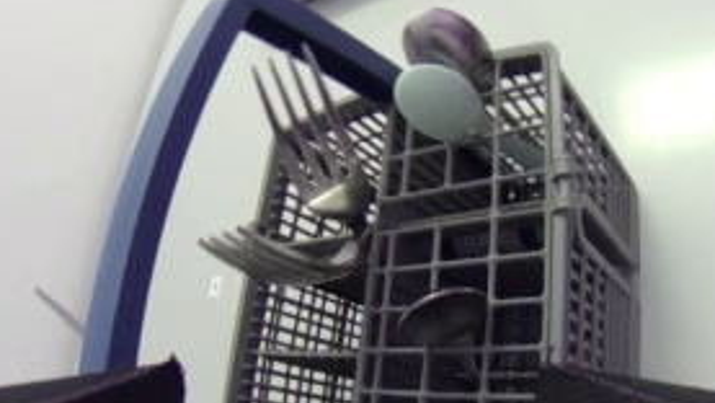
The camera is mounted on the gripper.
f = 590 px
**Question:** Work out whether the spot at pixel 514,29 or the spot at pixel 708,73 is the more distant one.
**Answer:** spot at pixel 514,29

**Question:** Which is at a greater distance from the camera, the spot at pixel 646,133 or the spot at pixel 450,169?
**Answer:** spot at pixel 646,133

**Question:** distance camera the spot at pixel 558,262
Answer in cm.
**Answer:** 16.5

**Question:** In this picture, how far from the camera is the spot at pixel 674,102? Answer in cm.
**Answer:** 27.7

